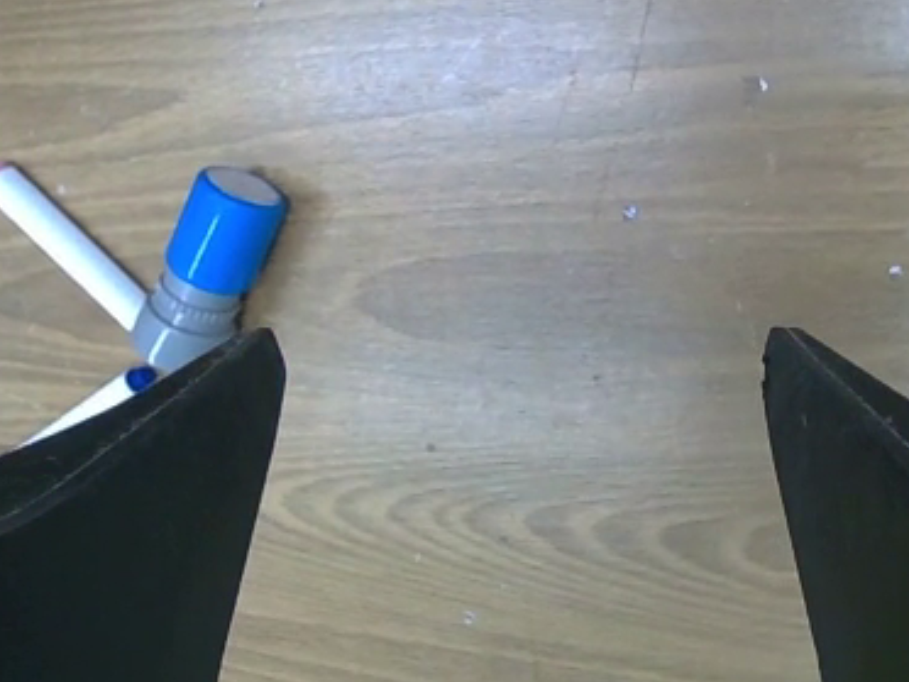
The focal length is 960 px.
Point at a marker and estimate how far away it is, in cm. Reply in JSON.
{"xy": [8, 189], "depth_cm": 32.9}
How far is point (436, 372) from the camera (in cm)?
29.3
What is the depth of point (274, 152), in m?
0.30
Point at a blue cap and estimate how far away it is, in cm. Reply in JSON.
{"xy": [233, 218], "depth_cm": 28.1}
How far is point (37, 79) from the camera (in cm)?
33.0
